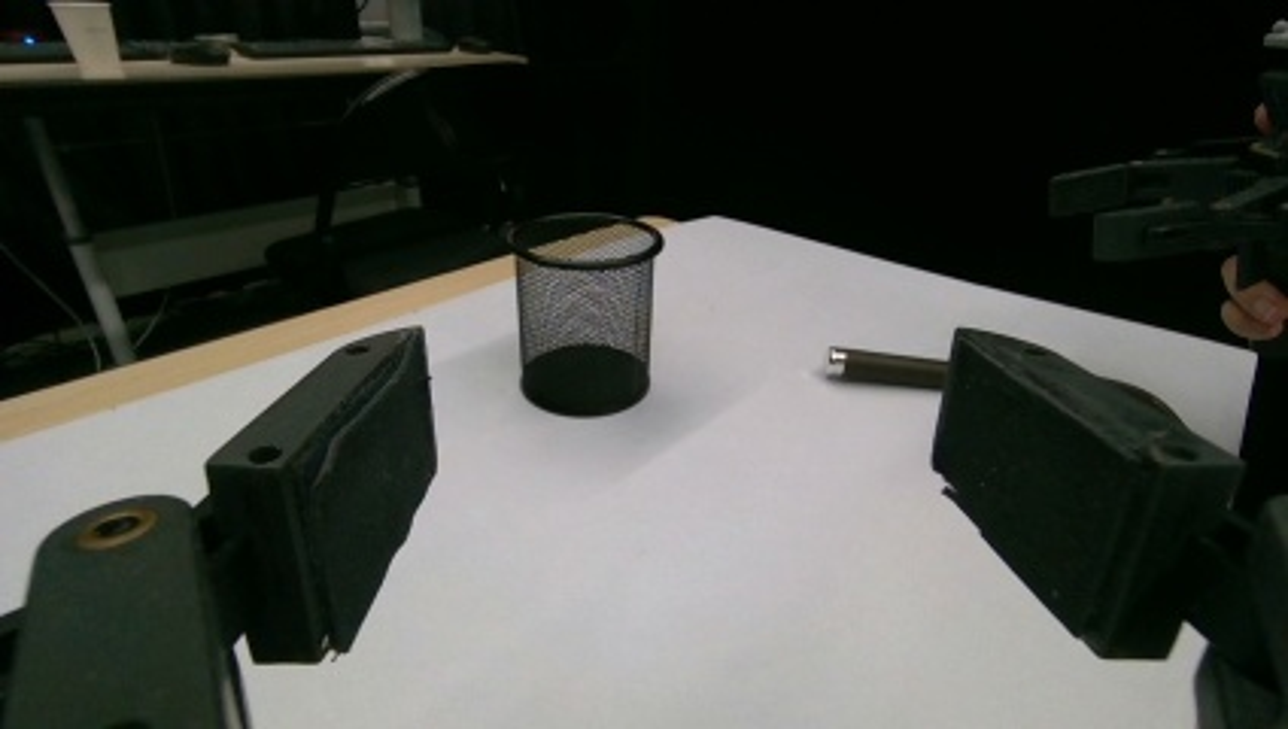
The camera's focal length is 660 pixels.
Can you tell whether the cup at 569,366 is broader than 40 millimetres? yes
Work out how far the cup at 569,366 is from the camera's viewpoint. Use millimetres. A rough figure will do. 381 millimetres
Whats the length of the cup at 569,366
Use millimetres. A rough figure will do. 126 millimetres
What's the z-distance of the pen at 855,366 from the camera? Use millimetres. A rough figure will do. 434 millimetres
